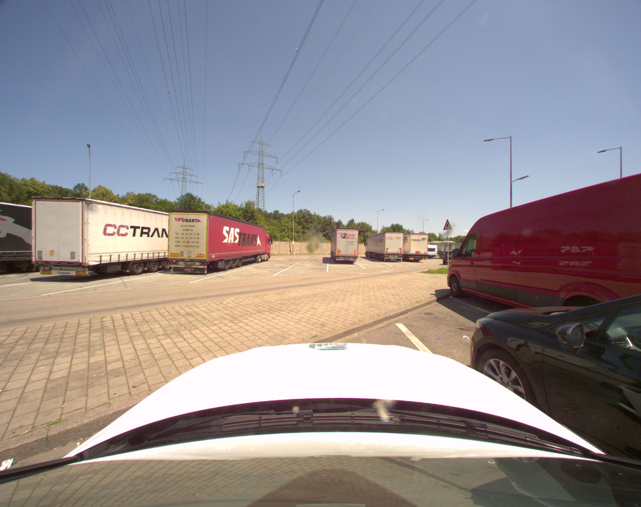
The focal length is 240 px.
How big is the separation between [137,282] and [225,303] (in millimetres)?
8781

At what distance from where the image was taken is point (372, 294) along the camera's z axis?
7857 millimetres

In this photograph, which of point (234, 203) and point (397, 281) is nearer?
point (397, 281)

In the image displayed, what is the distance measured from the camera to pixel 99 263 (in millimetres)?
12154

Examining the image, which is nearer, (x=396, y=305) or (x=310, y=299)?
(x=396, y=305)

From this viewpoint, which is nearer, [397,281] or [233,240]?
[397,281]

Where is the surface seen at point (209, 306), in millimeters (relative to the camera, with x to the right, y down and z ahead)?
(-2974, 1368, 6162)

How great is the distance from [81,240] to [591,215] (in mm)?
17419

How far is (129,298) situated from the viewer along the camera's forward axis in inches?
314

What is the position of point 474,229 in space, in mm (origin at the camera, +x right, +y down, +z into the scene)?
(4371, -661, 7019)

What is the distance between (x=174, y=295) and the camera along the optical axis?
8.65 m

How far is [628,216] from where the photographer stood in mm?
3164

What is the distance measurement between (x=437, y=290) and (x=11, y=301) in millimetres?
14246

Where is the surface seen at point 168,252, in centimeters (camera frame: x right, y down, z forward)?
(-1131, 3, 1727)

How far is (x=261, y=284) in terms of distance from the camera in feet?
36.8

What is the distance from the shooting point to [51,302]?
295 inches

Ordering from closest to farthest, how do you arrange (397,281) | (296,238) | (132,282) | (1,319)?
1. (1,319)
2. (397,281)
3. (132,282)
4. (296,238)

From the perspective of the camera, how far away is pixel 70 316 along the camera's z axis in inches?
223

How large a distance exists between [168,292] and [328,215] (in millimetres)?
54867

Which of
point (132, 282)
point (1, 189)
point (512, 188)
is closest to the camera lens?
point (132, 282)

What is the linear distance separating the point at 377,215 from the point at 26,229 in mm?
64250

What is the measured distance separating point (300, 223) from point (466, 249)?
163 ft

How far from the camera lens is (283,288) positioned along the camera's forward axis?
978cm
